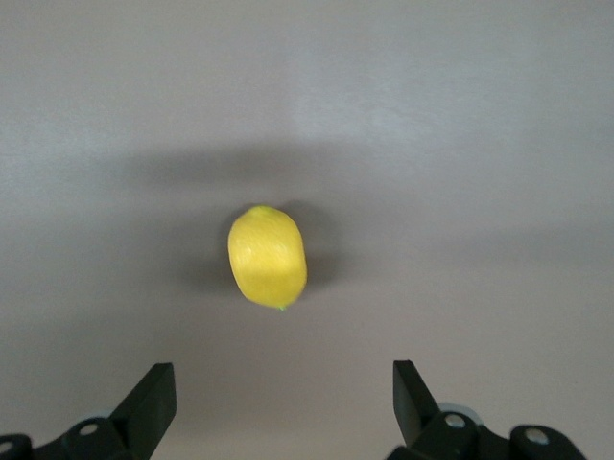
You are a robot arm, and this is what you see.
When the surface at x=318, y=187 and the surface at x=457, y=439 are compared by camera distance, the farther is the surface at x=318, y=187.
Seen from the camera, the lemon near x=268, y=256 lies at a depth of 0.281m.
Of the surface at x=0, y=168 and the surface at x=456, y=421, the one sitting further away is the surface at x=0, y=168.
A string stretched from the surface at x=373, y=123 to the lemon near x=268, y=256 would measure 0.140m.
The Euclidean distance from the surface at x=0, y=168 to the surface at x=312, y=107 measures 0.275m.
